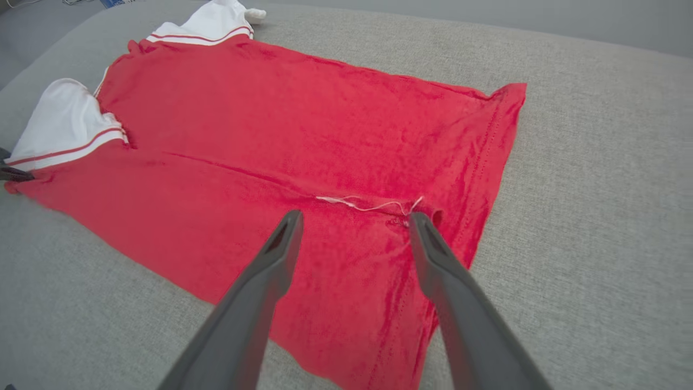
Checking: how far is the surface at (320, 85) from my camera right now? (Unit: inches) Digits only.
9.0
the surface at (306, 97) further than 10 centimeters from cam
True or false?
true
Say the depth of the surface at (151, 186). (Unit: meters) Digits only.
0.206
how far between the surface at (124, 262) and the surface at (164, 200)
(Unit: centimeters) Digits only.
5.1
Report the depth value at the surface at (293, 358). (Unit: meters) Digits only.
0.146
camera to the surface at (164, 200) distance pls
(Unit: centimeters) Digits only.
19.8
